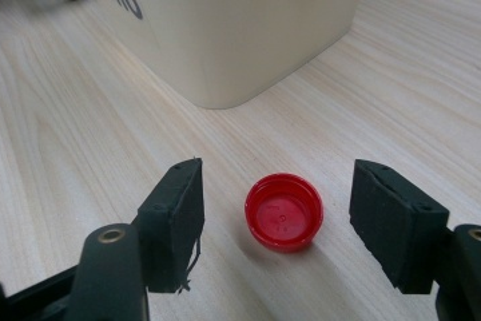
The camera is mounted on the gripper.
Query: The small red bottle cap seen at <282, 203> — how wide is it in reality?
Result: Around 3.3 cm across.
